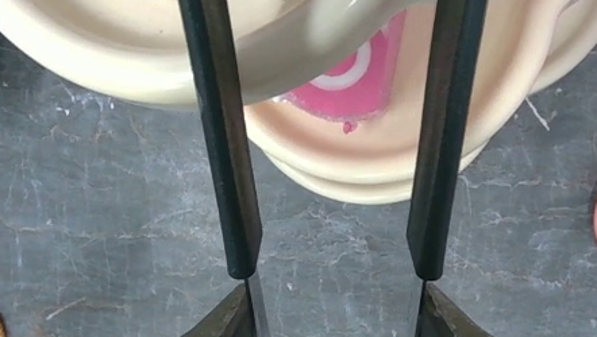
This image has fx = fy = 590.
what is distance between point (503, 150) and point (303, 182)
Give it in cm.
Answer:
12.3
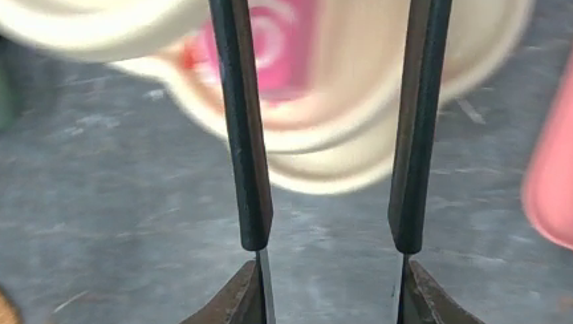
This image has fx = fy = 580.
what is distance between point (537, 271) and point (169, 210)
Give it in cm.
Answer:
26.9
